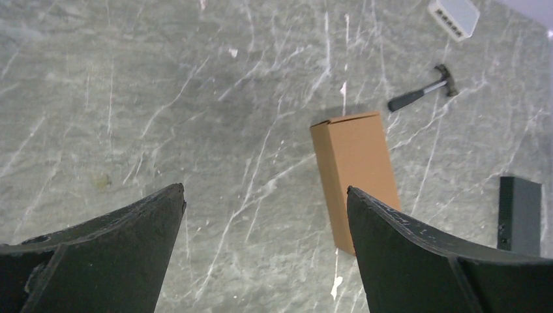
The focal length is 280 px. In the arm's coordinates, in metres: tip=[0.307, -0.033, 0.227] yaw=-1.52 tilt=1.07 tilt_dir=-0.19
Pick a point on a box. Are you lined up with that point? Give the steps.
Box: at (354, 163)
Going straight down, the gripper lands at: (201, 193)
Offset right in the image: about 0.190 m
Offset up in the image: about 0.041 m
Image right, in the arm's axes = (cos(yaw), sin(yaw)) = (cos(-1.52), sin(-1.52)) = (0.051, -0.999)
Image up, in the arm's axes = (-sin(yaw), cos(yaw)) = (0.999, 0.051)
Move = offset right * image right + offset up * image up = 0.190 * (0.051, -0.999) + 0.041 * (0.999, 0.051) = (0.051, -0.188) m
New position = tip + move = (0.307, -0.033) + (0.051, -0.188) = (0.358, -0.221) m
Distance to move = sqrt(0.051^2 + (-0.188)^2) = 0.195 m
Lined up (within 0.02 m)? 0.195 >= 0.02, so no
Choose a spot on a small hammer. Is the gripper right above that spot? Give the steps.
Small hammer: at (407, 98)
Going straight down, the gripper lands at: (201, 193)
Offset right in the image: about 0.333 m
Offset up in the image: about 0.164 m
Image right, in the arm's axes = (cos(yaw), sin(yaw)) = (cos(-1.52), sin(-1.52)) = (0.051, -0.999)
Image up, in the arm's axes = (-sin(yaw), cos(yaw)) = (0.999, 0.051)
Move = offset right * image right + offset up * image up = 0.333 * (0.051, -0.999) + 0.164 * (0.999, 0.051) = (0.181, -0.324) m
New position = tip + move = (0.307, -0.033) + (0.181, -0.324) = (0.488, -0.357) m
Distance to move = sqrt(0.181^2 + (-0.324)^2) = 0.371 m
Lined up (within 0.02 m)? 0.371 >= 0.02, so no
